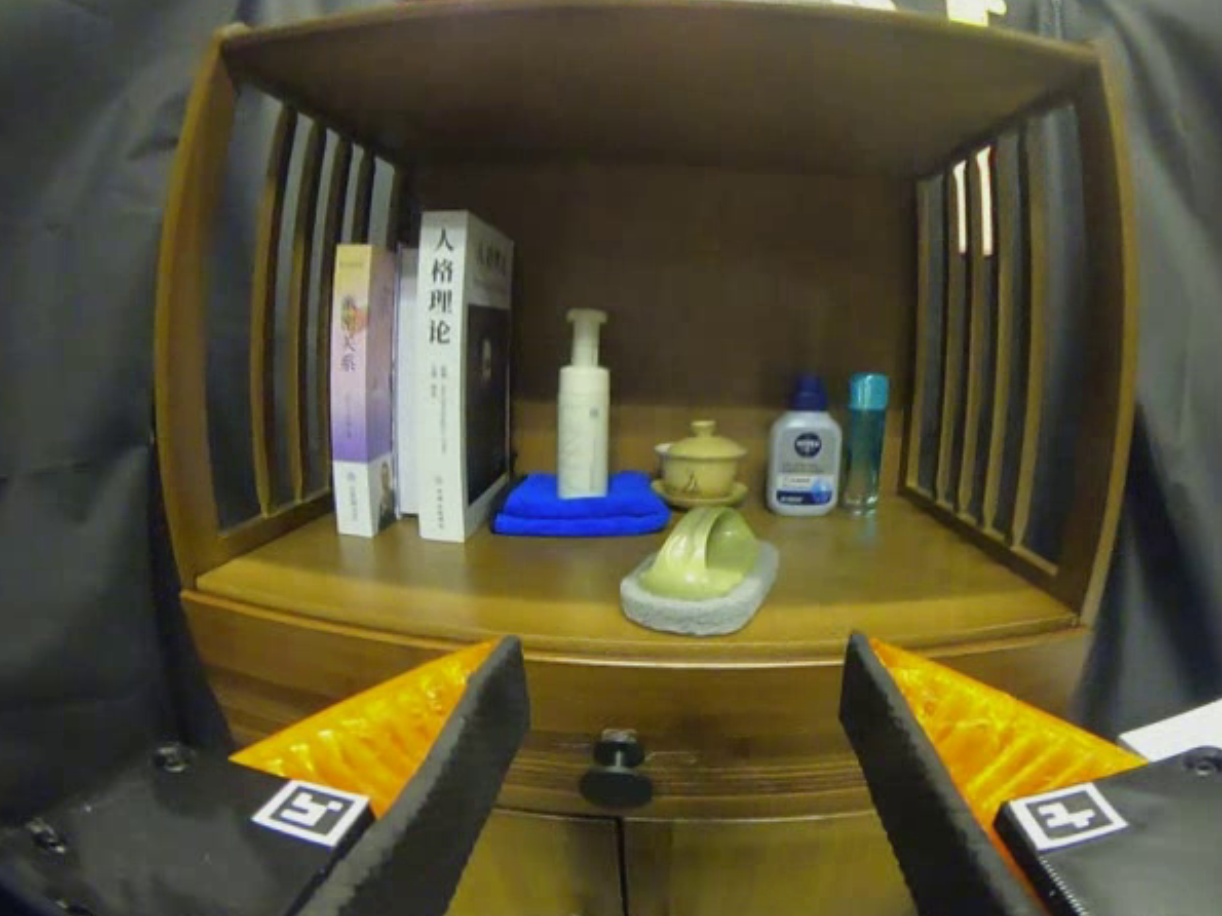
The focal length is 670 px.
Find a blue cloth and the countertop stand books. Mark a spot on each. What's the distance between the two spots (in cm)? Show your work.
Blue cloth: pixel (592, 516), depth ≈ 50.5 cm
Countertop stand books: pixel (438, 370), depth ≈ 45.1 cm
Offset across the image ≈ 16.4 cm
Depth offset = 50.5 - 45.1 = 5.4 cm
Distance = √(offset across the image² + depth offset²) = √(16.4² + 5.4²) = 17.3 cm
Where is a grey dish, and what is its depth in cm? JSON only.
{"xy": [703, 582], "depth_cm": 33.6}
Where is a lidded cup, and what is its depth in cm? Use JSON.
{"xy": [703, 463], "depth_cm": 56.9}
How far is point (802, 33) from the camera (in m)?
0.337
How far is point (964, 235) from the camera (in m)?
0.546
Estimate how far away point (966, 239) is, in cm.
53.3
